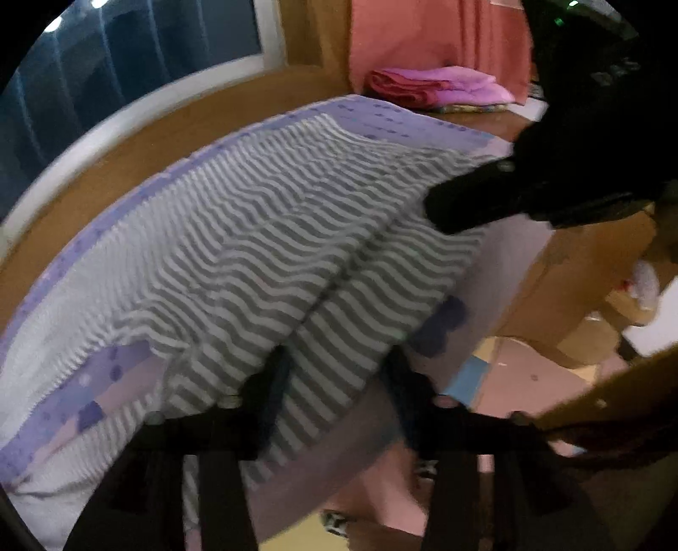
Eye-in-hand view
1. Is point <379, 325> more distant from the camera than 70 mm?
yes
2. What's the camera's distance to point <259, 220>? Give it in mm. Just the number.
183
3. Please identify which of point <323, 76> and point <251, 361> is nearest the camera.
point <251, 361>
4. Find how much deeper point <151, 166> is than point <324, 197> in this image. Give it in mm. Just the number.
100
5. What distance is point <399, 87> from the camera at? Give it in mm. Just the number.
376
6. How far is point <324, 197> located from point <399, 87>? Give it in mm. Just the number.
379
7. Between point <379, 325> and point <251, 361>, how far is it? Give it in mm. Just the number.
66
